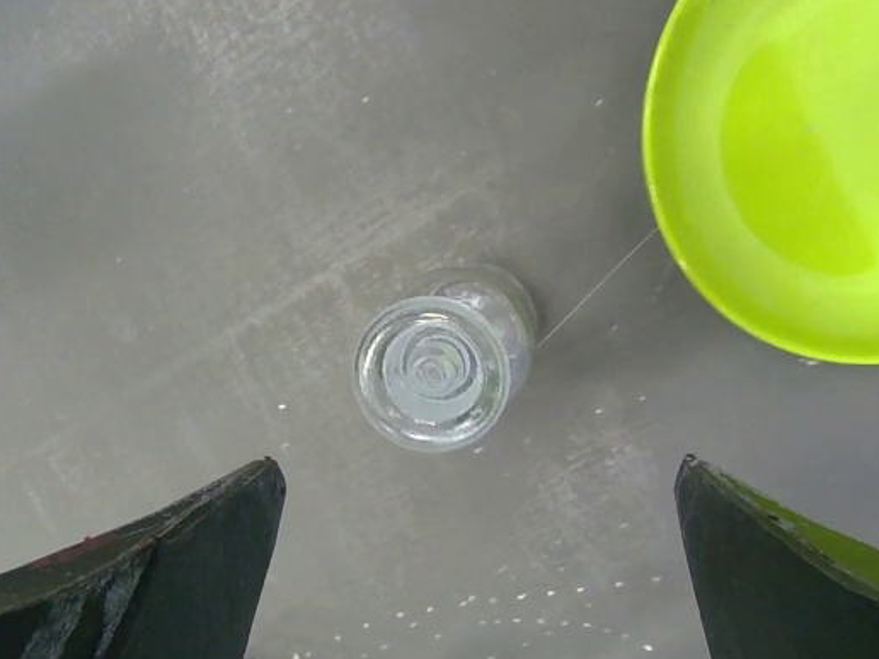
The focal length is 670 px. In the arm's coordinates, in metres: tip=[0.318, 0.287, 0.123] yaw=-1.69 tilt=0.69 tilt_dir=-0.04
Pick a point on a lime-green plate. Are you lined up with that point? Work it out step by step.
Lime-green plate: at (842, 138)
Going straight down, the gripper lands at: (498, 387)
Offset right in the picture ~ 0.112 m
Offset up in the picture ~ 0.088 m
Picture right, in the arm's axes = (cos(yaw), sin(yaw)) = (cos(-1.69), sin(-1.69)) = (-0.119, -0.993)
Picture up, in the arm's axes = (-sin(yaw), cos(yaw)) = (0.993, -0.119)
Move = offset right * picture right + offset up * picture up = 0.112 * (-0.119, -0.993) + 0.088 * (0.993, -0.119) = (0.074, -0.122) m
New position = tip + move = (0.318, 0.287) + (0.074, -0.122) = (0.392, 0.165) m
Distance to move = sqrt(0.074**2 + (-0.122)**2) = 0.143 m
Lined up (within 0.02 m)? 0.143 >= 0.02, so no
